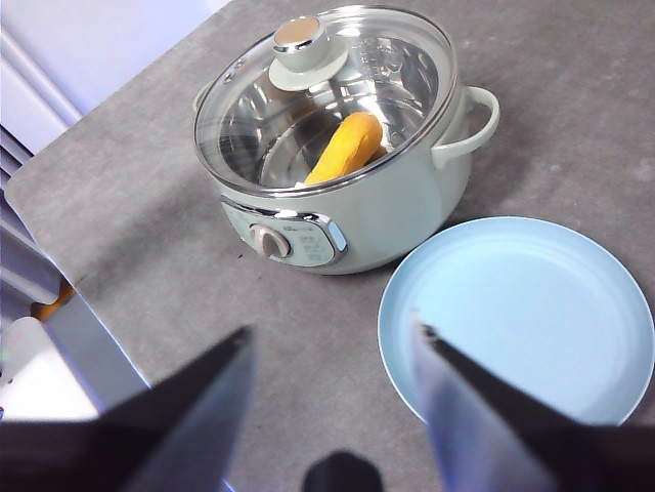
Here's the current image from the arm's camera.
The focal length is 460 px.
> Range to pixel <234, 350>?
10.7 centimeters
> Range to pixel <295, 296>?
45.8 centimeters
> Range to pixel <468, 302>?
39.7 centimeters
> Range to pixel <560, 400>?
33.4 centimeters
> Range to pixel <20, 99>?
122.0 centimeters
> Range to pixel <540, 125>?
49.1 centimeters
